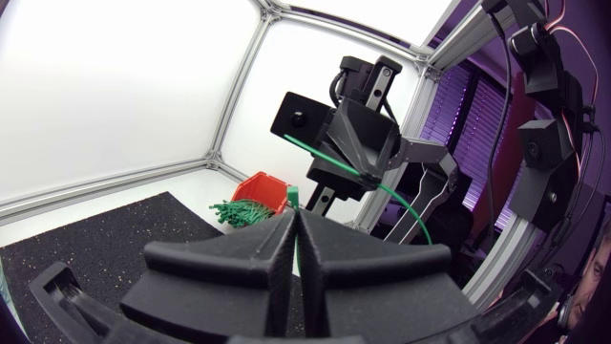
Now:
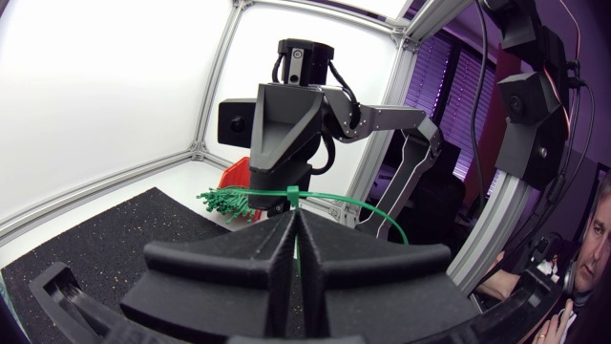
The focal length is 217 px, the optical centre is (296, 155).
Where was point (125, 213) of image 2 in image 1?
[135, 214]
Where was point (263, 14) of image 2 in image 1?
[290, 31]
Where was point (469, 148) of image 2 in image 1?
[480, 178]
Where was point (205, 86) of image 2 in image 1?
[227, 96]
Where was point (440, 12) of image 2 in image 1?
[465, 43]
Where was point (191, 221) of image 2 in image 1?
[201, 230]
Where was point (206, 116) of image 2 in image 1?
[225, 125]
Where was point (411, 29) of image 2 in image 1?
[435, 58]
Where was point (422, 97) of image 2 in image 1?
[438, 125]
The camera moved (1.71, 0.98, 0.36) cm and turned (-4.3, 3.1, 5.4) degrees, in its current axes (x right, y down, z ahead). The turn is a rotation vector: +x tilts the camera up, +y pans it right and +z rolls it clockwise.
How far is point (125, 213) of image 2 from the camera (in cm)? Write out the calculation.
Match in image 1: (135, 214)
Lens distortion: too large to triangulate
Depth ≈ 41.5 cm
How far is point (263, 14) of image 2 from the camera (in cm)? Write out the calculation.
Match in image 1: (290, 31)
Lens distortion: too large to triangulate
Depth ≈ 77.8 cm
